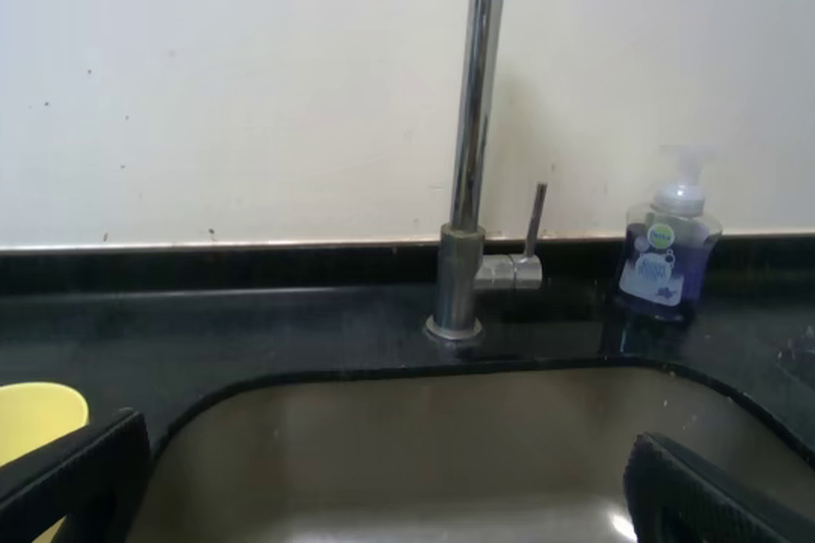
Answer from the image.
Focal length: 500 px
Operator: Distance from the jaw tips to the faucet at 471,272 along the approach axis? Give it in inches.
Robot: Around 11.4 inches
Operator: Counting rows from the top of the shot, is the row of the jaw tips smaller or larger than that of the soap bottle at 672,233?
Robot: Larger
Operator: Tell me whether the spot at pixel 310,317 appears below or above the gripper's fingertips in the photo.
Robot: Above
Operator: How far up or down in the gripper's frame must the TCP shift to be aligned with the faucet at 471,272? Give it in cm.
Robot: Down 11.7 centimeters
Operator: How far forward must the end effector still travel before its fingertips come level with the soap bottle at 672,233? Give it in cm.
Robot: Around 34.7 centimeters
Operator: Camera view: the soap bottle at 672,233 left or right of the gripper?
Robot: Right
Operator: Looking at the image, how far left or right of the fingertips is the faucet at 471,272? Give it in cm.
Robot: Right 6.4 centimeters
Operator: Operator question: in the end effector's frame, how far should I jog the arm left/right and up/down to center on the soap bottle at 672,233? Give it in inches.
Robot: Right 10.0 inches / down 4.1 inches
